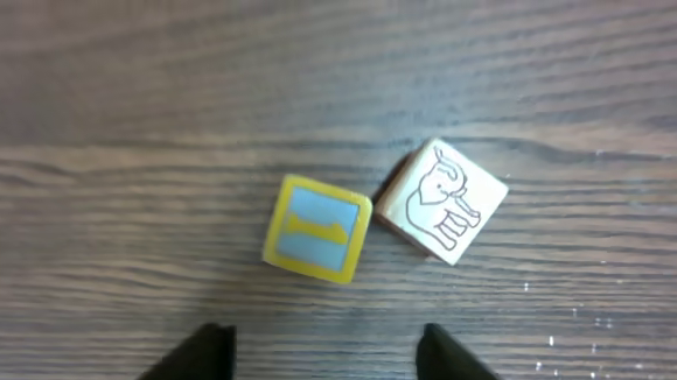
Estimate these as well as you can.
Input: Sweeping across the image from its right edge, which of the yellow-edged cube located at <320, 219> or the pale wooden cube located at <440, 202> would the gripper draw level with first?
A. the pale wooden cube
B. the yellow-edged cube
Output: A
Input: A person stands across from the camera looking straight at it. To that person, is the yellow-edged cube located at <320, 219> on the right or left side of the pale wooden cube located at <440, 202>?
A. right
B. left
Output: A
